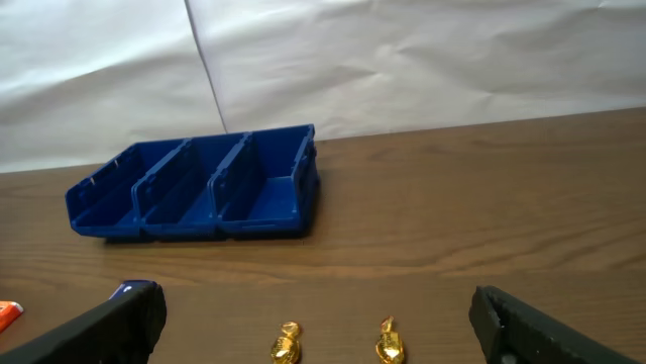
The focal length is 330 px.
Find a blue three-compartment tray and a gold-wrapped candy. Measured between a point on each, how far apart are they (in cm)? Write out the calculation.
Blue three-compartment tray: pixel (229, 183), depth ≈ 40.0 cm
Gold-wrapped candy: pixel (389, 347), depth ≈ 24.1 cm
Difference in the image plane ≈ 20.1 cm
Depth difference = 40.0 - 24.1 = 15.9 cm
Straight-line distance = √(difference in the image plane² + depth difference²) = √(20.1² + 15.9²) = 25.6 cm
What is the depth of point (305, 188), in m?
0.399
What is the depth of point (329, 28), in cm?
51.1
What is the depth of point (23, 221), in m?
0.531
